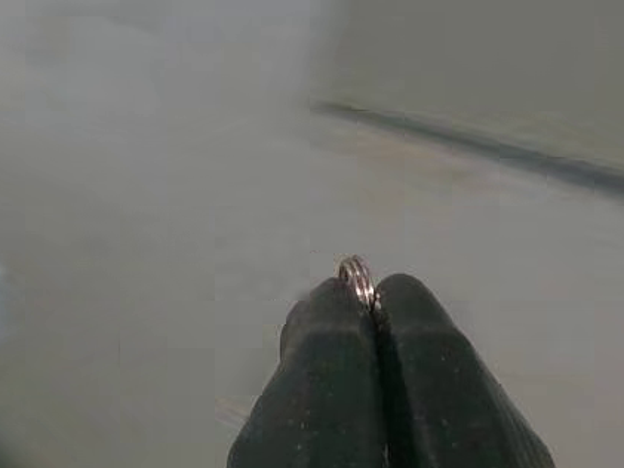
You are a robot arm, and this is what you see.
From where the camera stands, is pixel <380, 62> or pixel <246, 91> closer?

pixel <380, 62>

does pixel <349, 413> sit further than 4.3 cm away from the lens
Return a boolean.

true

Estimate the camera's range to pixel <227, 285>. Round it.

44 cm

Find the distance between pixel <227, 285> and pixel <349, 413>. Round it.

38 cm

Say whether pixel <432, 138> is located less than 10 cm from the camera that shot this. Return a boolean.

false

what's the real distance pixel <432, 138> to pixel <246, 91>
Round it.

13 cm

